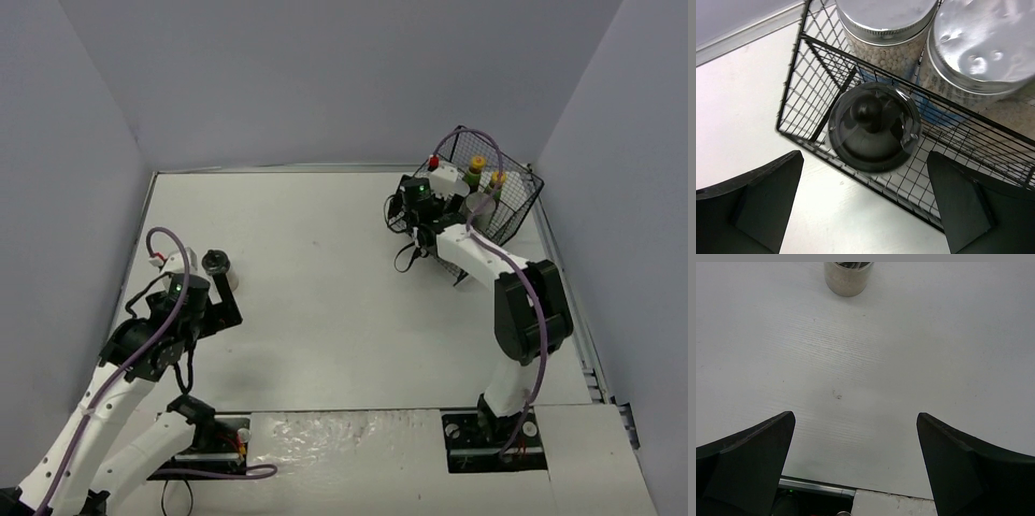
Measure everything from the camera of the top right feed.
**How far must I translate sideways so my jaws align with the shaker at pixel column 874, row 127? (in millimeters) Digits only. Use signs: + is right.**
+6

